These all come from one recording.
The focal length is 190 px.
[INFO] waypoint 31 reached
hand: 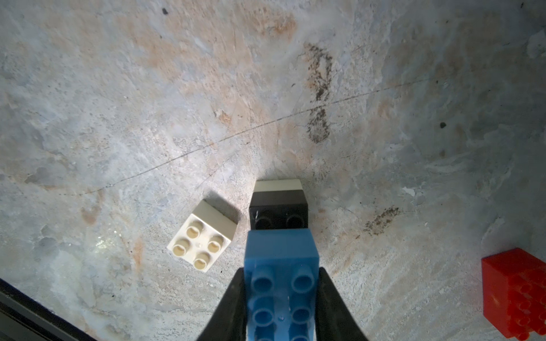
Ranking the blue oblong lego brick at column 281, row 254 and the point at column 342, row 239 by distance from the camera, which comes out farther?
the point at column 342, row 239
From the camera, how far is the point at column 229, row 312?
6.7 centimetres
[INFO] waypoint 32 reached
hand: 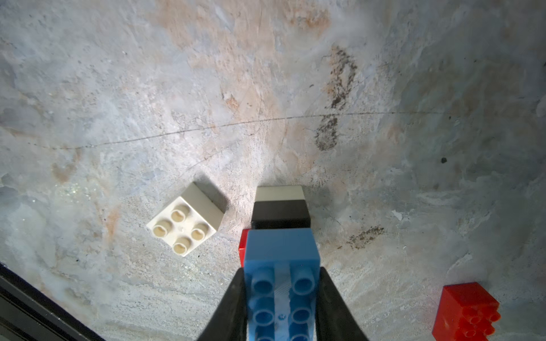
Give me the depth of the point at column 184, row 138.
12.2 centimetres
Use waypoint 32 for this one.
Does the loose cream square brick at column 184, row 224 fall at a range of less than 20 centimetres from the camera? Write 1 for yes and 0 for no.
1
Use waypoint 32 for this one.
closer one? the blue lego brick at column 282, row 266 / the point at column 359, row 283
the blue lego brick at column 282, row 266
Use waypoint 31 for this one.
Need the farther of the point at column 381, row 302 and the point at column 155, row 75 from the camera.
the point at column 381, row 302
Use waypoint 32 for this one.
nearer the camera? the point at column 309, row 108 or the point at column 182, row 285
the point at column 309, row 108
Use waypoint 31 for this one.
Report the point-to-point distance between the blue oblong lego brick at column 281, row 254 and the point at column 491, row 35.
17.7 centimetres
